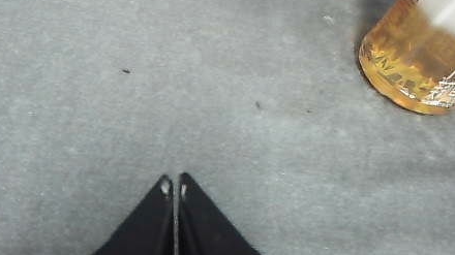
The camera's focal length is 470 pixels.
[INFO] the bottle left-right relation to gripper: right
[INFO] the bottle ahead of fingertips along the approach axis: 4.8 inches
